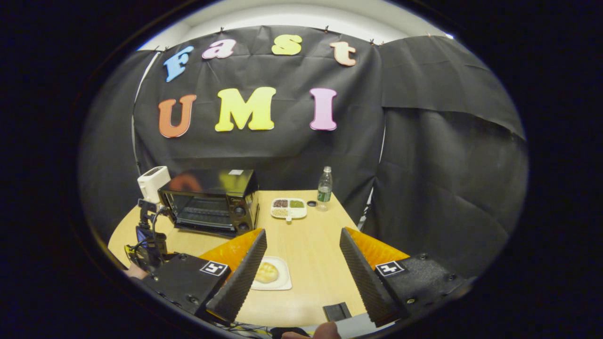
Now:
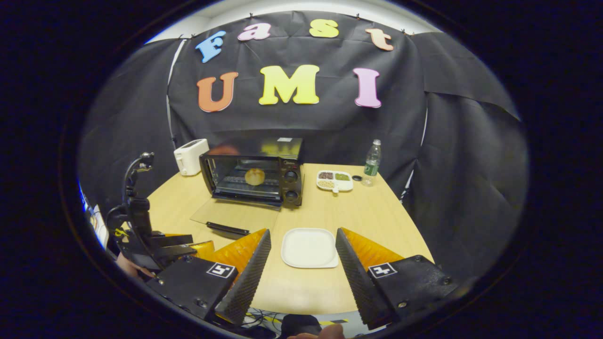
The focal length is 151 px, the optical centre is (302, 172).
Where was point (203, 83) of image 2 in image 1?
[164, 106]
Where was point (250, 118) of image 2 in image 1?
[207, 146]
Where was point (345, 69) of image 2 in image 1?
[302, 90]
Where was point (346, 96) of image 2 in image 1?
[301, 120]
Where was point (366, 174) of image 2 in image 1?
[319, 201]
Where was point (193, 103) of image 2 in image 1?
[154, 127]
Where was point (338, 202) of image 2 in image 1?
[292, 230]
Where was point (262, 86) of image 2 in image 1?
[218, 111]
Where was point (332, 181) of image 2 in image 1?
[286, 209]
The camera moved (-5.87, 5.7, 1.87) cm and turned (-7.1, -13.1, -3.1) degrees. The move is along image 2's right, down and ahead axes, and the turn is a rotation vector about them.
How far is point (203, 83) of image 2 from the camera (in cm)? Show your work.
Match in image 1: (164, 106)
Lens distortion: too large to triangulate
Depth ≈ 63.8 cm
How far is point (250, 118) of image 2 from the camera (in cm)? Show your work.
Match in image 1: (207, 146)
Lens distortion: too large to triangulate
Depth ≈ 81.4 cm
